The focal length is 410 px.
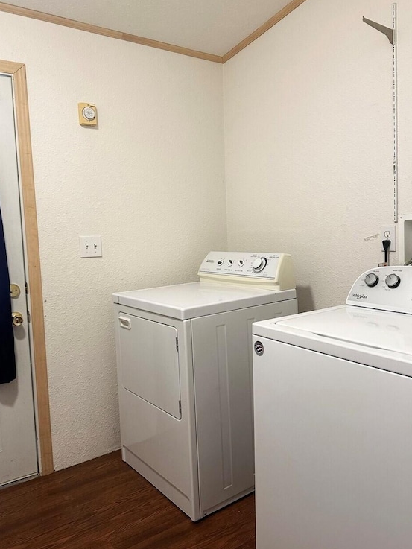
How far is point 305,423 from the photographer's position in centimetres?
118

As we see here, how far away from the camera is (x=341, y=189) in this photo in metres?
1.92

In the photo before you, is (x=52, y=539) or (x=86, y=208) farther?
(x=86, y=208)

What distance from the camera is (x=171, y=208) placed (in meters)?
2.51

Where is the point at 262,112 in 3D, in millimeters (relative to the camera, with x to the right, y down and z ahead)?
(324, -925, 2353)

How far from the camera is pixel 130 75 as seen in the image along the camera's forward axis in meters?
2.32

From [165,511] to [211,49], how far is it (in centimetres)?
251

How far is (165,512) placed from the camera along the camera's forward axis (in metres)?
1.82

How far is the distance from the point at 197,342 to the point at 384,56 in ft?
4.58

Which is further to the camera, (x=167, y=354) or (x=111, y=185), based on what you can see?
(x=111, y=185)

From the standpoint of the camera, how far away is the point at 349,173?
1.87 m

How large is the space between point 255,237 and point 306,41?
3.48ft

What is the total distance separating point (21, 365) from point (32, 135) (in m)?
1.15

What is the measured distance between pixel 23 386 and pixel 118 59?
1.81 meters

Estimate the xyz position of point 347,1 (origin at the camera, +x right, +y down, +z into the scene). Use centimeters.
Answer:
(62, -120, 179)

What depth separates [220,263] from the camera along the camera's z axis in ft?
7.62

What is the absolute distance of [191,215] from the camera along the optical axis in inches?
102

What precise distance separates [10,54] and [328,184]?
1643mm

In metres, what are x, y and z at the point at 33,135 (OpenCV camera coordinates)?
(-0.85, -0.69, 2.06)

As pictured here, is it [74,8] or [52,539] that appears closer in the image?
[52,539]

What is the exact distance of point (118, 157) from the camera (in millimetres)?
2315
